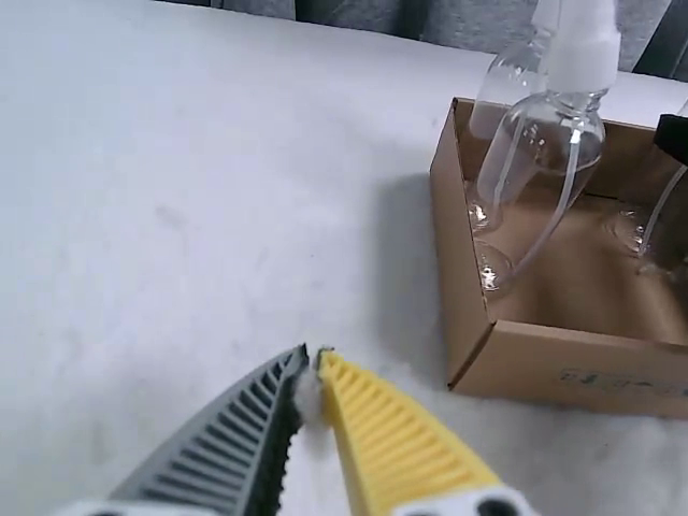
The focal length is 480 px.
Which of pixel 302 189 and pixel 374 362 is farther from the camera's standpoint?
pixel 302 189

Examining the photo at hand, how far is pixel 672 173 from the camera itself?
30.6cm

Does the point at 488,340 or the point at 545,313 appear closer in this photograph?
the point at 488,340

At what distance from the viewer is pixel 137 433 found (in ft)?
0.669

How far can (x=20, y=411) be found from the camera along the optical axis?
205 mm

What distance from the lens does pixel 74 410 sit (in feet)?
0.681

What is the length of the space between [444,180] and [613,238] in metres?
0.125

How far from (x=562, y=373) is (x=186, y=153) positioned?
0.861ft

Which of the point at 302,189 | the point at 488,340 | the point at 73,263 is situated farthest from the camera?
the point at 302,189

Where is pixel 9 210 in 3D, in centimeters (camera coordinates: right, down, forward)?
(-19.2, -2.8, 27.7)

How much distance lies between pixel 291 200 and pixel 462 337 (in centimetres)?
14.0

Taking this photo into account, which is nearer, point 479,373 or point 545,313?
point 479,373

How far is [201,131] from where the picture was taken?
345 mm

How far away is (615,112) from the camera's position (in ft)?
1.400

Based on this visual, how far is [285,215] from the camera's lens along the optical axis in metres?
0.297

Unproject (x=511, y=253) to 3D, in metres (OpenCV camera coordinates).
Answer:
(0.101, -0.003, 0.297)

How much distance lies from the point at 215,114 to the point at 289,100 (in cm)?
6.1

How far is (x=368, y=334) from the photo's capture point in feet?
0.810

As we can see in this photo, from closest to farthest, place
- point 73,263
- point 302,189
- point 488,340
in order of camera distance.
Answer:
point 488,340 < point 73,263 < point 302,189

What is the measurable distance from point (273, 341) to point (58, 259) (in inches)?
4.93

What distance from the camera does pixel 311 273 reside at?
26.8cm

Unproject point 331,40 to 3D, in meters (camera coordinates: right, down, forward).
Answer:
(-0.013, -0.209, 0.466)

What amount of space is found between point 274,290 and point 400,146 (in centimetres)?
16.4
